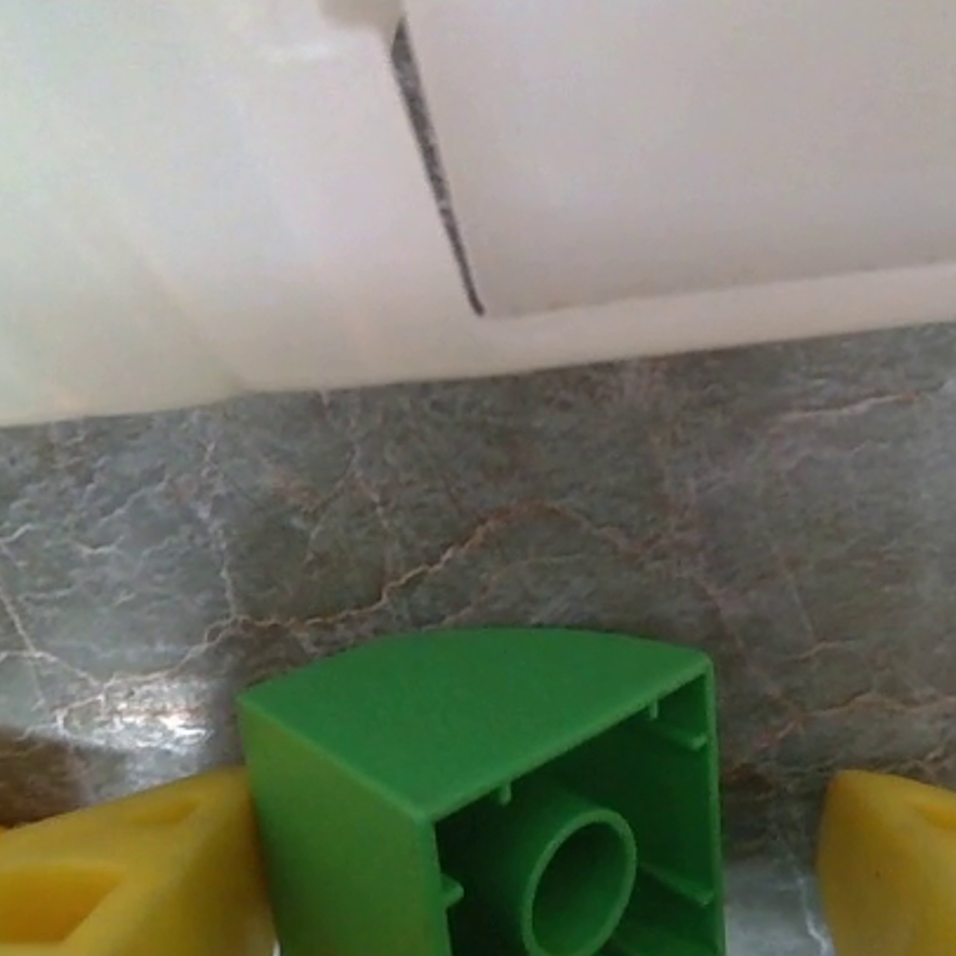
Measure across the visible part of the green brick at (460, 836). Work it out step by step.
Actual span ≈ 4.1 cm
Edges: (262, 844), (716, 827)
Span in pixels = √((716 - 262)² + (844 - 827)²) = 454 px
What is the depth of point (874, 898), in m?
0.080
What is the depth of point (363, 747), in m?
0.073
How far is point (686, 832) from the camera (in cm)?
8.5
